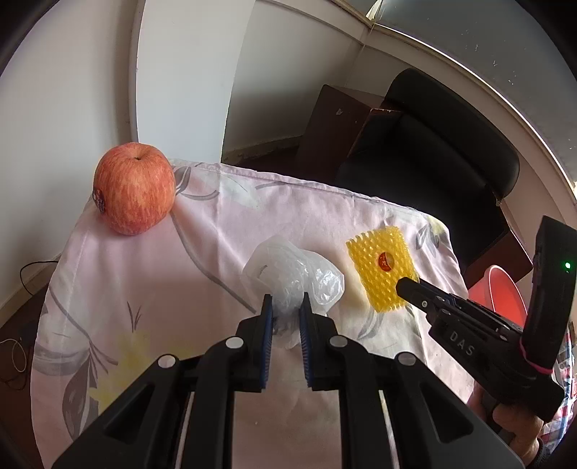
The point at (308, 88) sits ninety-nine centimetres from the camera.
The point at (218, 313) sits sixteen centimetres from the camera.
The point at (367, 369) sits six centimetres from the camera.
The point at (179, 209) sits twenty centimetres from the camera.
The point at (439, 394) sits five centimetres from the camera.
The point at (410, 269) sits eighteen centimetres from the camera.
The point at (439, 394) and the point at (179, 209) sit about twenty-three centimetres from each other.
